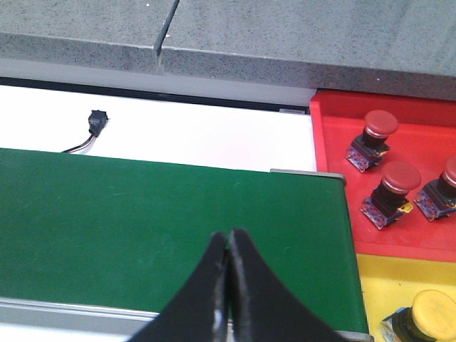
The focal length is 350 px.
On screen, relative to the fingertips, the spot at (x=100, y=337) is lower.
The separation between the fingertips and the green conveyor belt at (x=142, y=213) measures 22.2 cm.
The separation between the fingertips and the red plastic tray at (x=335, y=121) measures 43.9 cm.
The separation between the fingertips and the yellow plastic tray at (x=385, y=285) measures 30.6 cm.
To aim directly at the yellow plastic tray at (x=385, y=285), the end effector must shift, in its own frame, down.
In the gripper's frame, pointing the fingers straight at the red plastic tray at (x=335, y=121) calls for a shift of 15.5 cm right and 5.3 cm down.
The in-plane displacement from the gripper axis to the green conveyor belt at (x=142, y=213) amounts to 8.1 cm left and 8.6 cm down.
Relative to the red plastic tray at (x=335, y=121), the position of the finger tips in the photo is lower.
